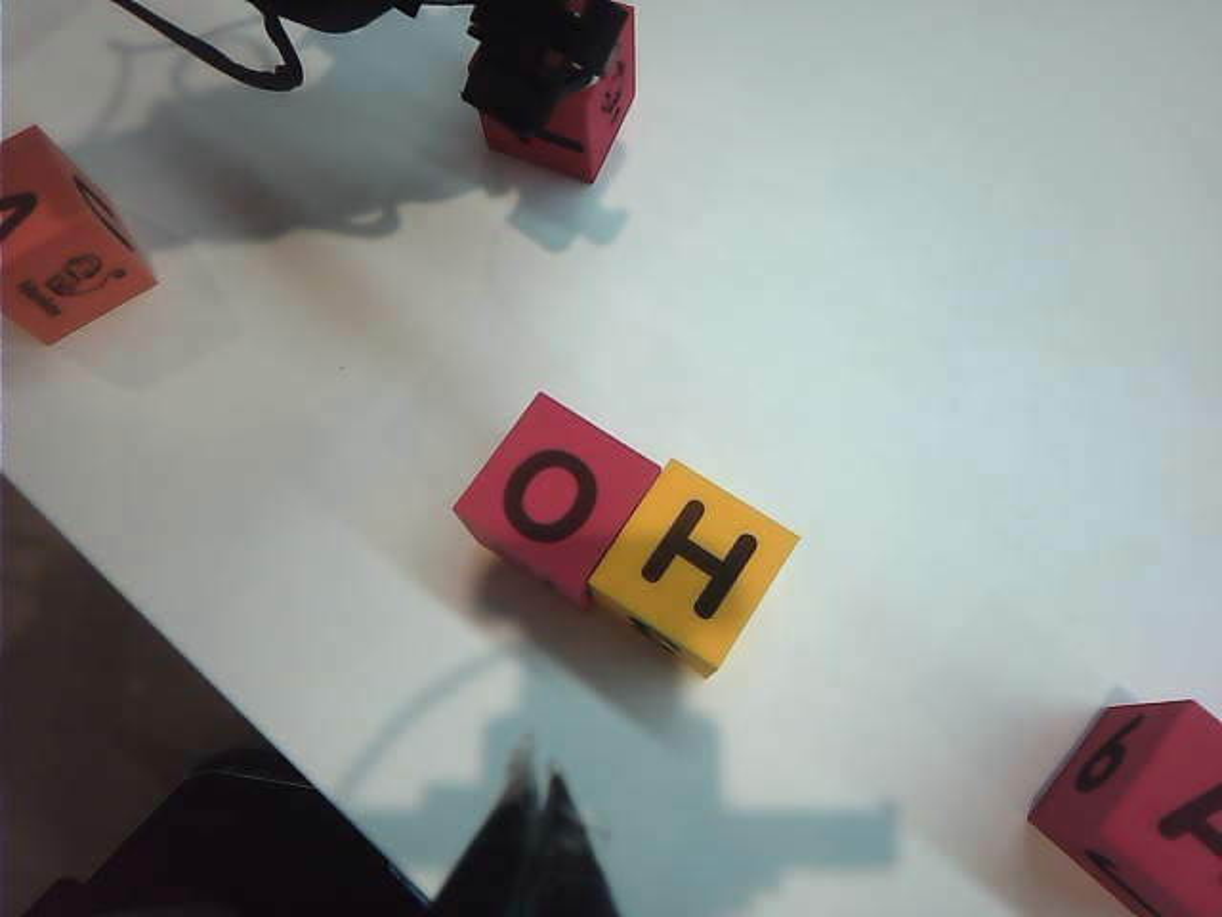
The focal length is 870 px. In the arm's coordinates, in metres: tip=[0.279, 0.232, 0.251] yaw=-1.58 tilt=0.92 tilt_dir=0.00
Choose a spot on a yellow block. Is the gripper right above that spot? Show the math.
Yellow block: at (697, 554)
Going straight down, the gripper lands at: (603, 790)
Gap right in the image ≈ 0.030 m
Gap up in the image ≈ 0.070 m
Image right, in the arm's axes = (cos(yaw), sin(yaw)) = (cos(-1.58), sin(-1.58)) = (-0.009, -1.000)
Image up, in the arm's axes = (-sin(yaw), cos(yaw)) = (1.000, -0.009)
Move = gap right × image right + gap up × image up = 0.030 × (-0.009, -1.000) + 0.070 × (1.000, -0.009) = (0.070, -0.031) m
Goal = tip + move = (0.279, 0.232) + (0.070, -0.031) = (0.349, 0.201) m
Distance to move = √(0.070² + (-0.031)²) = 0.077 m
Lined up (within 0.02 m)? 0.077 ≥ 0.02, so no
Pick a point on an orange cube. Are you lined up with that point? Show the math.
Orange cube: at (73, 266)
Going straight down, the gripper lands at: (603, 790)
Gap right in the image ≈ -0.209 m
Gap up in the image ≈ 0.183 m
Image right, in the arm's axes = (cos(yaw), sin(yaw)) = (cos(-1.58), sin(-1.58)) = (-0.009, -1.000)
Image up, in the arm's axes = (-sin(yaw), cos(yaw)) = (1.000, -0.009)
Move = gap right × image right + gap up × image up = -0.209 × (-0.009, -1.000) + 0.183 × (1.000, -0.009) = (0.185, 0.207) m
Goal = tip + move = (0.279, 0.232) + (0.185, 0.207) = (0.464, 0.439) m
Distance to move = √(0.185² + 0.207²) = 0.278 m
Lined up (within 0.02 m)? 0.278 ≥ 0.02, so no
